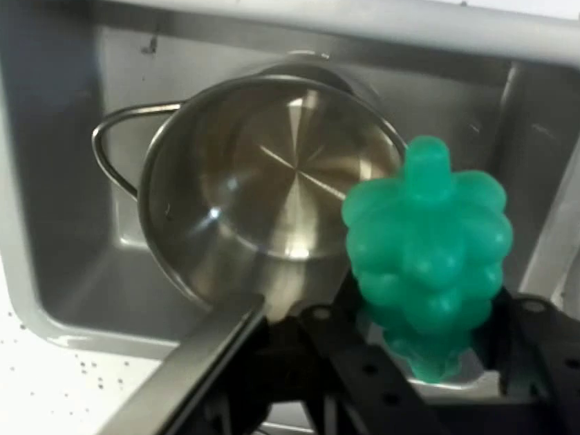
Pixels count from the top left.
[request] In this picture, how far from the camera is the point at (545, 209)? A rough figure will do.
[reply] ~21 centimetres
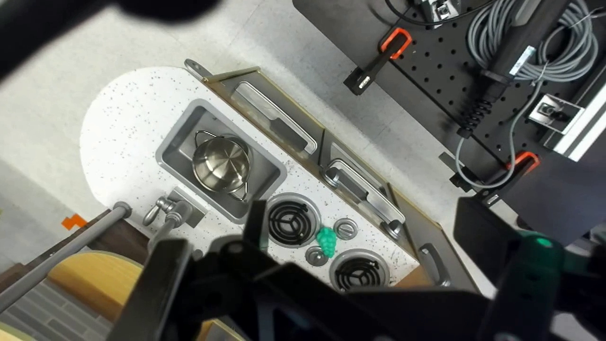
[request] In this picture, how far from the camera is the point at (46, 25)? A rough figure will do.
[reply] ~131 centimetres
